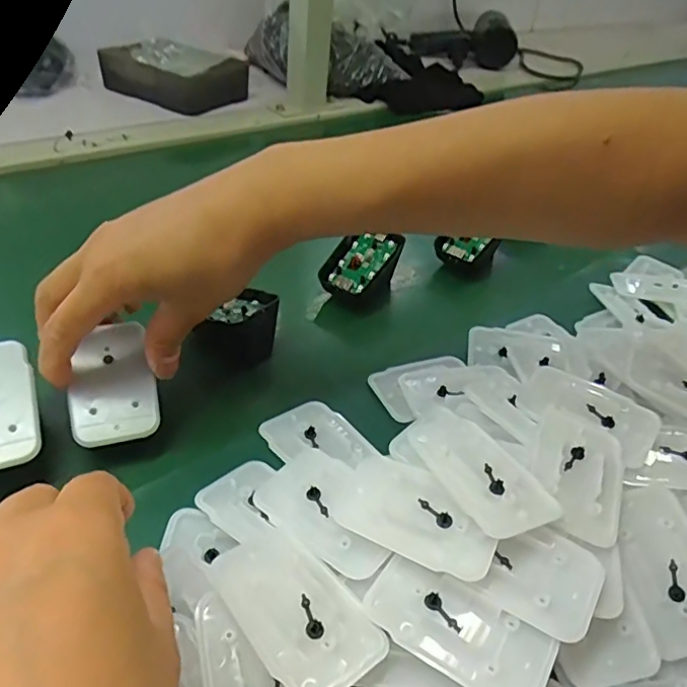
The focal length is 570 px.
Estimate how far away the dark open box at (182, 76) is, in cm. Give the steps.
Endpoints: (97, 54), (248, 95)
Real size ≈ 19.6 cm
Size in the image = √((248 − 97)² + (95 − 54)²) = 156 px
Depth = focal length × real size / size in the image = 570 × 19.6 / 156 = 71.6 cm
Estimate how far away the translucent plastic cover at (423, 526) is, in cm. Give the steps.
Endpoints: (350, 480), (494, 552)
Real size ≈ 7.0 cm
Size in the image = √((494 − 350)² + (552 − 480)²) = 161 px
Depth = focal length × real size / size in the image = 570 × 7.0 / 161 = 24.8 cm
